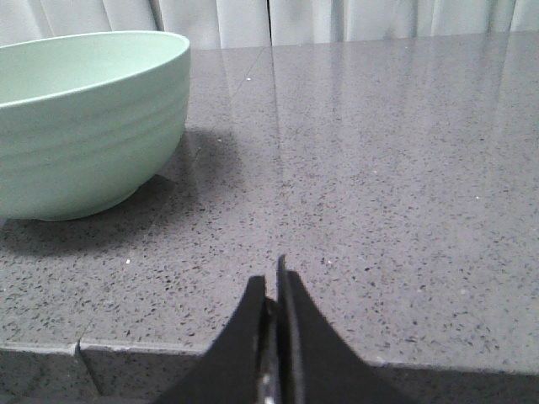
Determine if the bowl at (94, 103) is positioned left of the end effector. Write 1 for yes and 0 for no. 1
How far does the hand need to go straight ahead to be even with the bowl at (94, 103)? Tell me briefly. That'd be 0.111 metres.
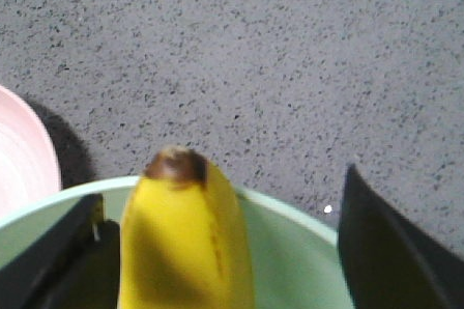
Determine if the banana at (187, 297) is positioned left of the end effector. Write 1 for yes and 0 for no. 1
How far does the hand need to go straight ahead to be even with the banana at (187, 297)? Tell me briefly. That'd be 0.008 metres.
